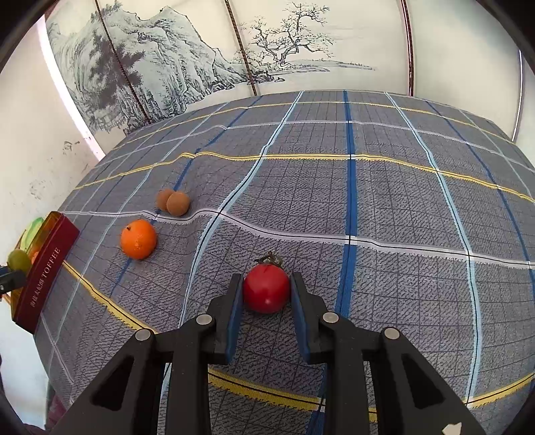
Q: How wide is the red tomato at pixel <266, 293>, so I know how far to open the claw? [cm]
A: Best guess: 2.5cm.
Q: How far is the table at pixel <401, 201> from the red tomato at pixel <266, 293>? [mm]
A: 137mm or so.
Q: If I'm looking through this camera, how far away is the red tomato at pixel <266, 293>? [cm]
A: Roughly 10.6cm.
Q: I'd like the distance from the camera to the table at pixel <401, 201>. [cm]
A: Somewhere near 14.8cm.
